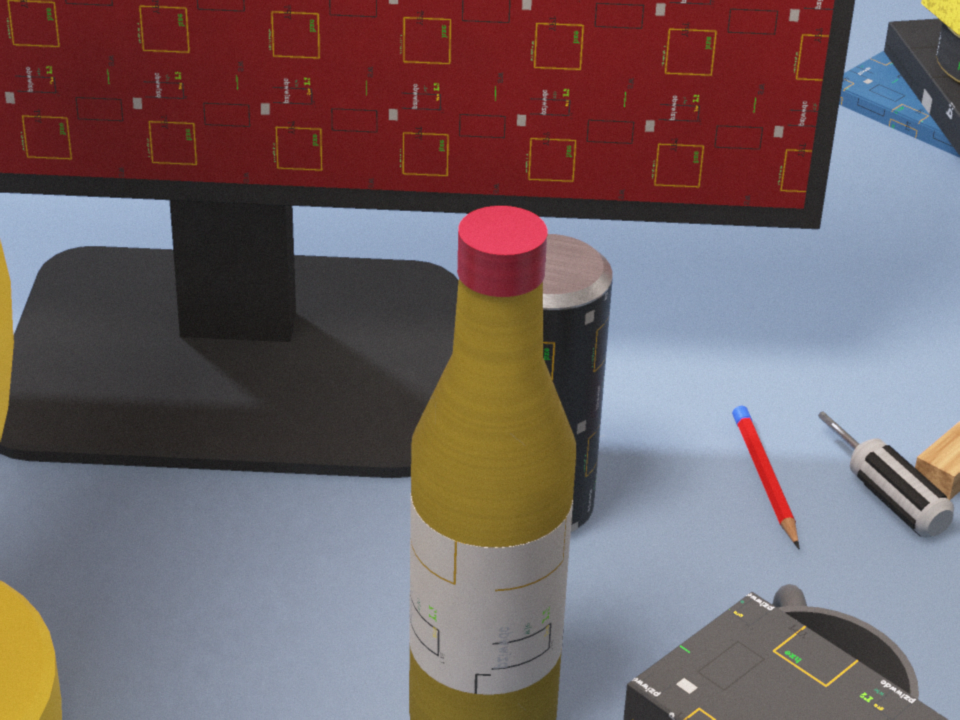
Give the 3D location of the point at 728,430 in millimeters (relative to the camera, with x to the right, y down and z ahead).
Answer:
(119, 34, 959)

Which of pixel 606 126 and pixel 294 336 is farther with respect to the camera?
pixel 294 336

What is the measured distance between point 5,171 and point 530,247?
0.356 m

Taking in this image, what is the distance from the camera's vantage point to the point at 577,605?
33.81 inches

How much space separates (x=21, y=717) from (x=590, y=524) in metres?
0.275

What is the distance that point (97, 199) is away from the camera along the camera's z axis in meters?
1.108

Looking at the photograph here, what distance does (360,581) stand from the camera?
0.867 metres

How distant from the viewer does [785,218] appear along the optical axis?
92.3 centimetres

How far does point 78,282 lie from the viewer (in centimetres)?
102.5

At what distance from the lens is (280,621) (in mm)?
846

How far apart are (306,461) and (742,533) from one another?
201 millimetres

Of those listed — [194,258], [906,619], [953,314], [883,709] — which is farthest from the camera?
[953,314]

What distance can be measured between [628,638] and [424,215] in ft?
1.114

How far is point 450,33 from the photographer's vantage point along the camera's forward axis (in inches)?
34.36

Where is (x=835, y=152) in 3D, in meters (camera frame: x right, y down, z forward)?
(0.208, -0.122, 1.171)

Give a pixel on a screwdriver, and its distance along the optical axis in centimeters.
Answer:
[897, 483], 90.0 centimeters

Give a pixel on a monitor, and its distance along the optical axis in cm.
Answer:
(359, 139), 90.7 cm

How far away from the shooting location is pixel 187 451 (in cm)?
91.9

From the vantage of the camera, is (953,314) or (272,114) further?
(953,314)
